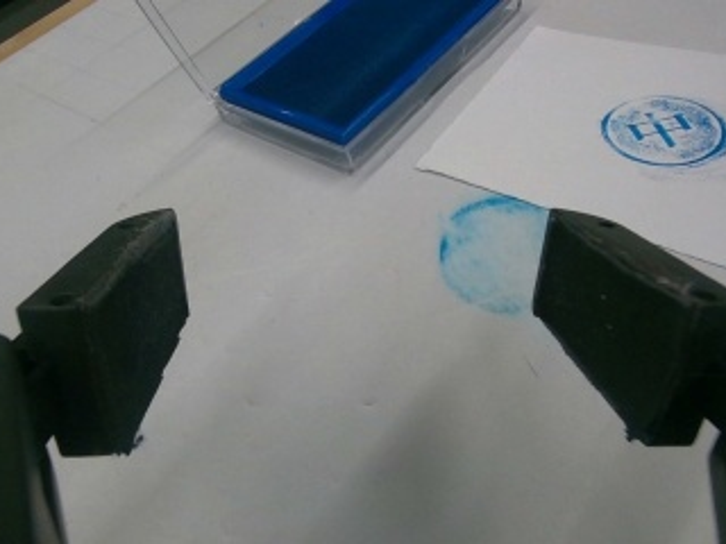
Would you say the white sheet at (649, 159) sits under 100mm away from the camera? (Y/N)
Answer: N
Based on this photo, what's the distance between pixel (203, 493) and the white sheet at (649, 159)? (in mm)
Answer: approx 184mm
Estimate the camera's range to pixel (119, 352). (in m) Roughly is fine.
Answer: 0.08m, roughly.
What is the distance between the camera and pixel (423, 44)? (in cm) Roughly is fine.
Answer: I'd say 23cm.
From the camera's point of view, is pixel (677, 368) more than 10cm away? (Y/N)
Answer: N
